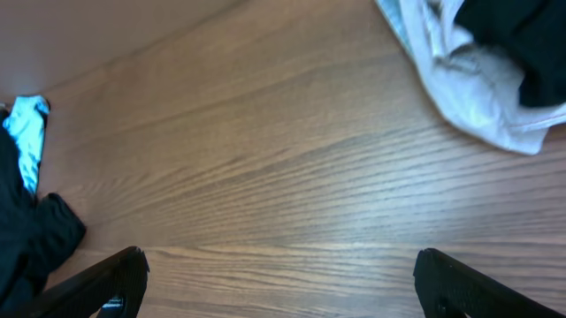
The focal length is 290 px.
Operator: Quick check: fingertips to the black garment near <519, 25>, along the approach axis, how far?
a: 0.071 m b: 0.131 m c: 0.039 m d: 0.021 m
Robot: b: 0.131 m
Operator: Determine the lateral and vertical displacement of the end effector required to align it with the black garment near <519, 25> in the gripper's frame.
a: 0.152 m right, 0.073 m up b: 0.152 m left, 0.073 m down c: 0.152 m right, 0.073 m down d: 0.152 m left, 0.073 m up
Robot: a: 0.152 m right, 0.073 m up
